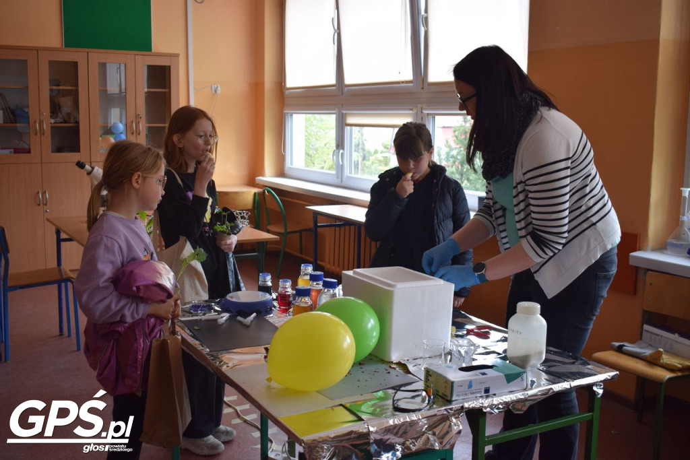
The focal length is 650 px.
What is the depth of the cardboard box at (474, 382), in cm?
139.4
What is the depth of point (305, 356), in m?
1.374
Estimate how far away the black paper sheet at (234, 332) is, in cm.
177.2
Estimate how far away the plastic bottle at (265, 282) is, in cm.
209.4
